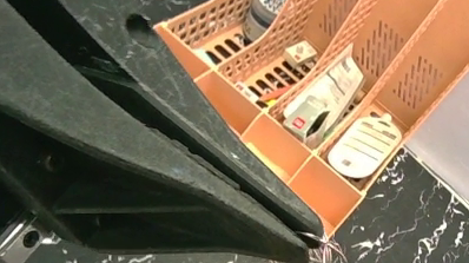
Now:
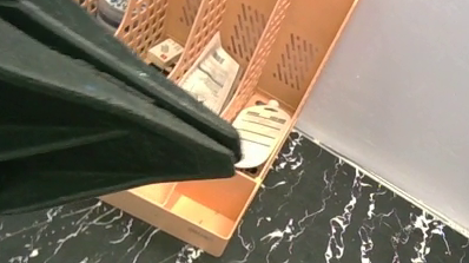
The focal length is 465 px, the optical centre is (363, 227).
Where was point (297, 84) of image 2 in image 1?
[414, 103]
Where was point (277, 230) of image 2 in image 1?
[368, 241]
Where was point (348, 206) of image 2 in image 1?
[437, 230]
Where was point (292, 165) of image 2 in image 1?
[393, 180]
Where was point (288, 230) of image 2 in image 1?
[377, 243]
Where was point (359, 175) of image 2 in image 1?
[454, 201]
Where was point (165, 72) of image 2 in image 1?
[295, 71]
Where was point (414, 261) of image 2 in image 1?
out of view
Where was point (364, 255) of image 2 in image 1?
out of view
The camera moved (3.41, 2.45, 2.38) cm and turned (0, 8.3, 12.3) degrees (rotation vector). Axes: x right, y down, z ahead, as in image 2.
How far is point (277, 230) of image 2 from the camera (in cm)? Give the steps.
Same point in image 1: (368, 241)
Lens distortion: small
Corrected for the turn = (368, 241) rotated by (0, -8.3, -12.3) degrees = (304, 247)
Parallax in x = 304 - 277 = 27 px
Pixels from centre = 304 - 363 = -59 px
Depth = (focal length * move right - pixels from centre * move ahead) / parallax = (465 * 3.41 - (-59) * 2.38) / 27 = (1585.65 - (-140.42)) / 27 = 1726.07 / 27 = 63.9 cm
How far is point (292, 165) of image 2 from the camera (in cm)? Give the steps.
Same point in image 1: (393, 180)
Lens distortion: small
Corrected for the turn = (393, 180) rotated by (0, -8.3, -12.3) degrees = (315, 182)
Parallax in x = 315 - 292 = 23 px
Pixels from centre = 315 - 363 = -48 px
Depth = (focal length * move right - pixels from centre * move ahead) / parallax = (465 * 3.41 - (-48) * 2.38) / 23 = (1585.65 - (-114.24)) / 23 = 1699.89 / 23 = 73.9 cm
